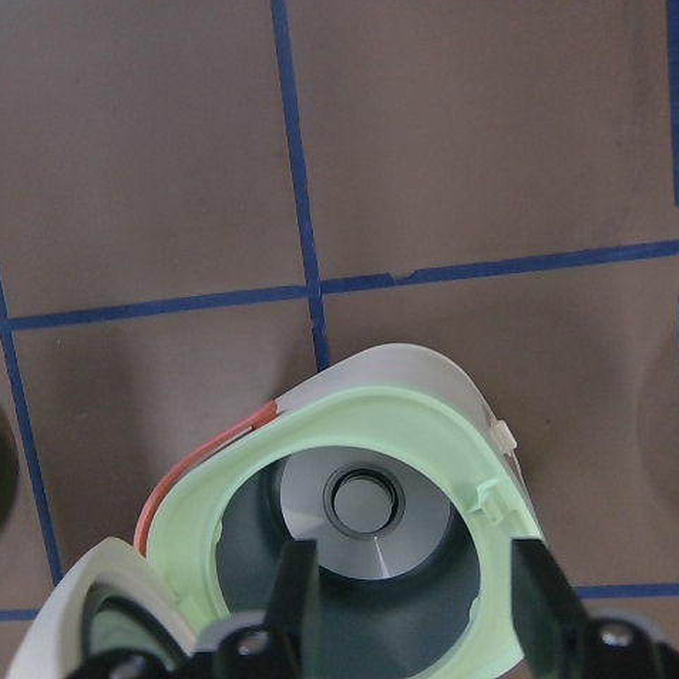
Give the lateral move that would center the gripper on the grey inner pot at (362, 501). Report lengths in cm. Left by 1.5 centimetres.
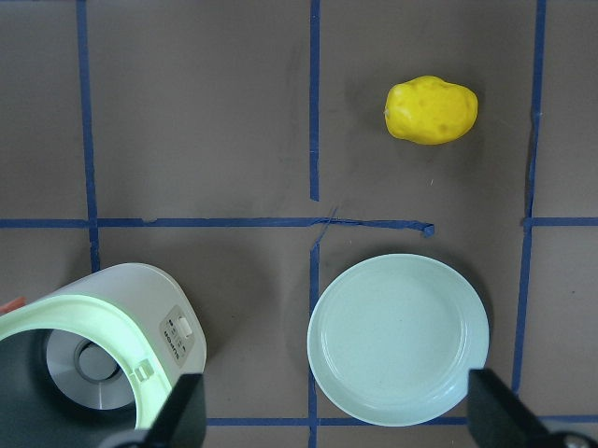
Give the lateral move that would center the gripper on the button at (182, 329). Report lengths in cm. Left by 12.6 centimetres.
